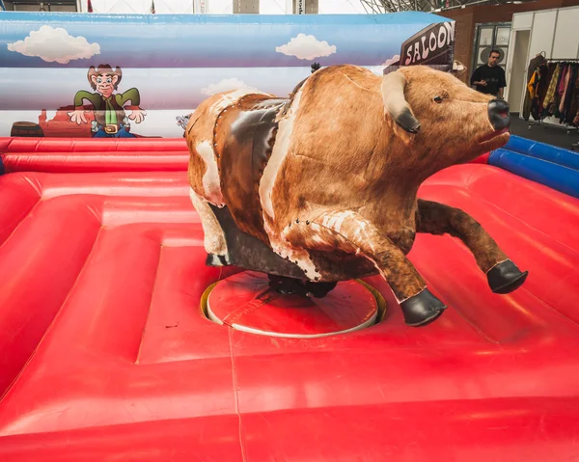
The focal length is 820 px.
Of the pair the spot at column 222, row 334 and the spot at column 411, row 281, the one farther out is the spot at column 222, row 334.
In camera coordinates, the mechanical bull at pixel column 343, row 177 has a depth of 405 cm.
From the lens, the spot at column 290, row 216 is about 417 cm away.
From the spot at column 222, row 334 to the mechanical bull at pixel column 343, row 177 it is 118 cm.
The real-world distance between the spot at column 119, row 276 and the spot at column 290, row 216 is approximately 142 cm.
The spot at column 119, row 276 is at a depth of 506 cm.
